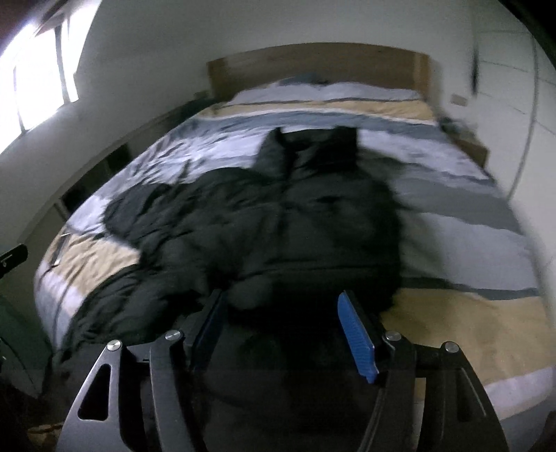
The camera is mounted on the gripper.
<question>In this picture, how far from the camera is the spot at pixel (390,349) (cm)?</question>
<answer>6.6 cm</answer>
<question>Of the spot at pixel (392,242) and the spot at pixel (163,102), which one is farther from the camera?</question>
<answer>The spot at pixel (163,102)</answer>
<question>Tell me which of the spot at pixel (168,148) and the spot at pixel (125,122) sits nearer to the lens.</question>
<answer>The spot at pixel (168,148)</answer>
<question>Determine whether the spot at pixel (298,171) or the spot at pixel (206,255) is closer to the camera.</question>
<answer>The spot at pixel (206,255)</answer>
<question>Estimate the distance that separates the spot at pixel (163,102) and the spot at pixel (125,122). Report lengths in cm.</question>
<answer>45.5 cm</answer>
<question>How long would a straight line from the spot at pixel (168,148) to the spot at pixel (392,242) be (cm)?</question>
<answer>115.8 cm</answer>
